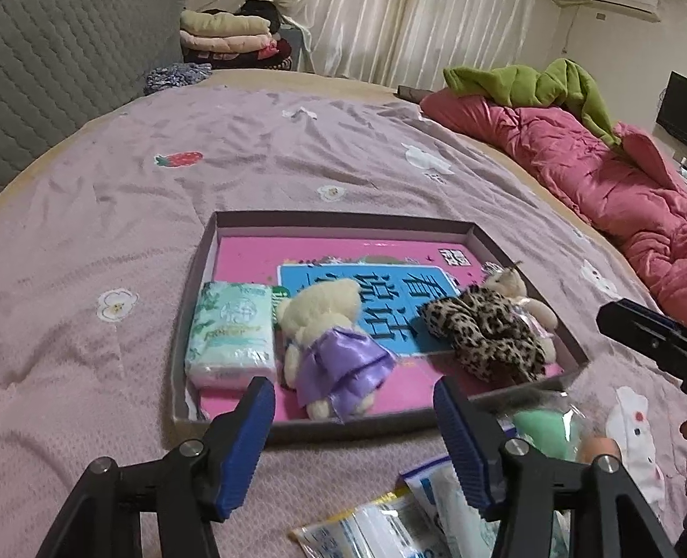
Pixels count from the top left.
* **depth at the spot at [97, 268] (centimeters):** 23.4
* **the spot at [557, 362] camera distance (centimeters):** 23.9
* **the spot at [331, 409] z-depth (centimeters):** 16.1
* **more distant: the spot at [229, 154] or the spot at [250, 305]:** spot at [229, 154]
